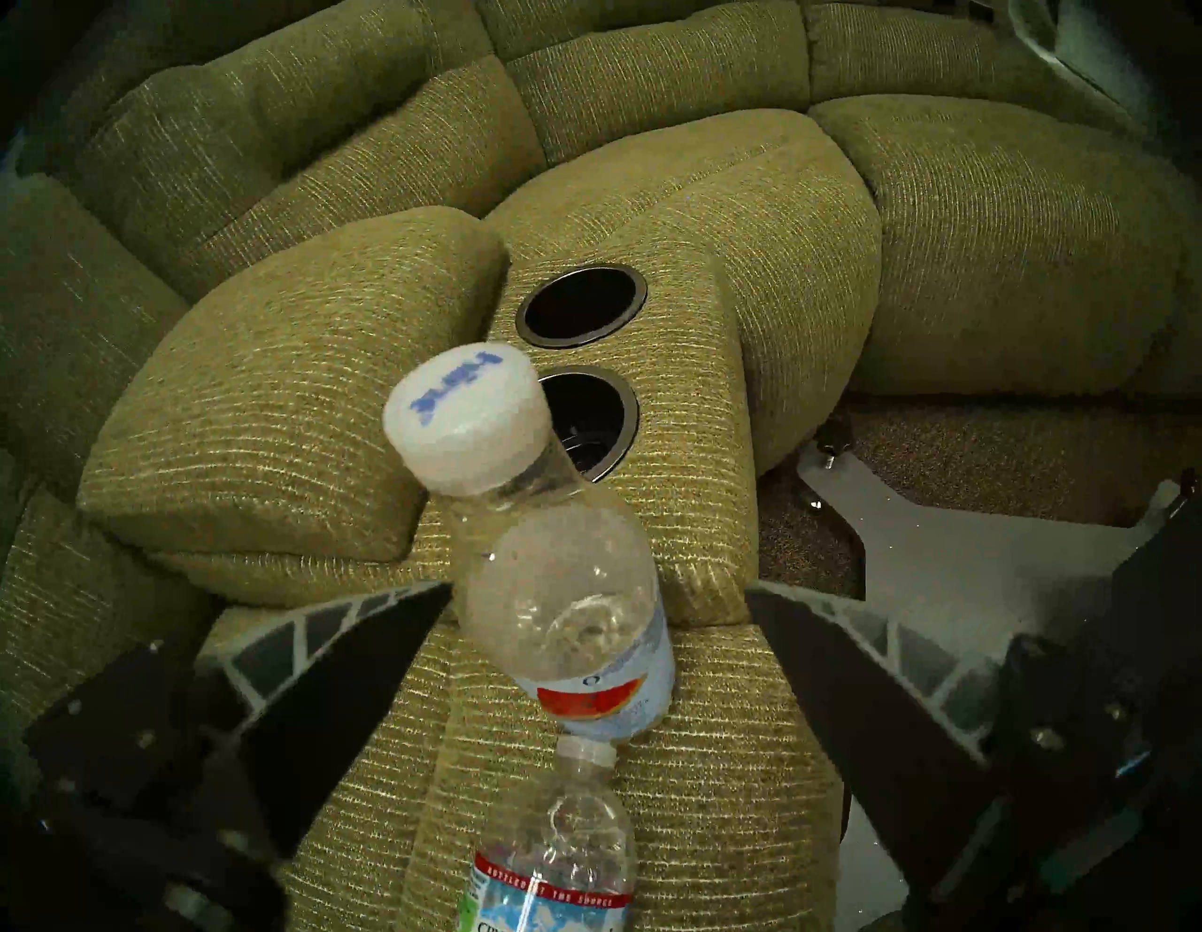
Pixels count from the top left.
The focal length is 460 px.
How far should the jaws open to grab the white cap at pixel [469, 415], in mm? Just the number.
32
